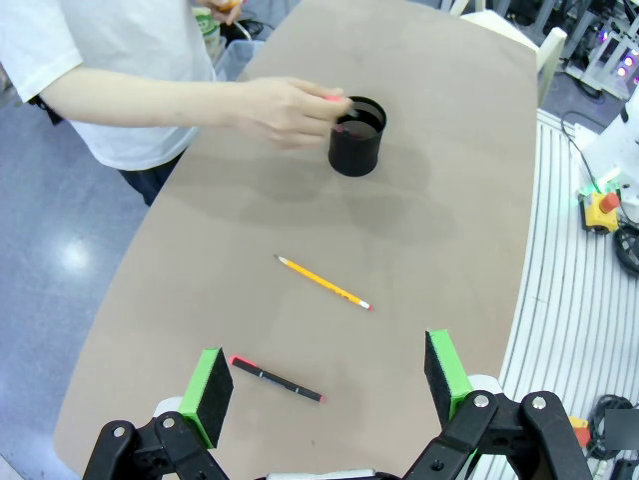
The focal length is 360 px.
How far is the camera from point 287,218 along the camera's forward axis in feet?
1.80

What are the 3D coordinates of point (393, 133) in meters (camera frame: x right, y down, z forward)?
(0.128, -0.198, 0.607)

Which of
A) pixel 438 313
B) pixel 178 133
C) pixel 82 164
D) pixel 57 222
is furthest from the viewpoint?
pixel 82 164

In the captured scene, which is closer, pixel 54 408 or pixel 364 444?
pixel 364 444

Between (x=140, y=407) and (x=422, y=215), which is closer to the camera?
(x=140, y=407)

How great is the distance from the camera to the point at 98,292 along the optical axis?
1.46 meters

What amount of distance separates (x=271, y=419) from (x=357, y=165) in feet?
1.28

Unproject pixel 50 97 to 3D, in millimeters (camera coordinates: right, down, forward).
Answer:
(-387, -213, 384)

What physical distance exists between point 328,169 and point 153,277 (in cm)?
32.8

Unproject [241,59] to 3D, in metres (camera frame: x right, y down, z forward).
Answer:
(-0.453, -1.062, 1.843)

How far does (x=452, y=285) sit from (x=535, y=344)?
10.83 inches

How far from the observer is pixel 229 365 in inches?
18.58

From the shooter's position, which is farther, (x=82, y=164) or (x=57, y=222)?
(x=82, y=164)

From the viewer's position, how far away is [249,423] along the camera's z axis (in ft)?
1.46

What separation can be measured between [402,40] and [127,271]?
2.362 ft

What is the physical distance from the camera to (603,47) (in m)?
1.68

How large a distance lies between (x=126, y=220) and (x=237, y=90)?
1449 millimetres

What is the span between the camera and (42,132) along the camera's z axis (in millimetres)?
1806

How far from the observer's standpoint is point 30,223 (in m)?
1.58

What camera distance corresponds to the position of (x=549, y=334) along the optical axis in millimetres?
609

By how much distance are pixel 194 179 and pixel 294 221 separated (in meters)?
0.19

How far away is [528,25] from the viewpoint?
2.02 meters

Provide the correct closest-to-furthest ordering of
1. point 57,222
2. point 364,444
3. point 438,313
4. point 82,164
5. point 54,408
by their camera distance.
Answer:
1. point 364,444
2. point 438,313
3. point 54,408
4. point 57,222
5. point 82,164
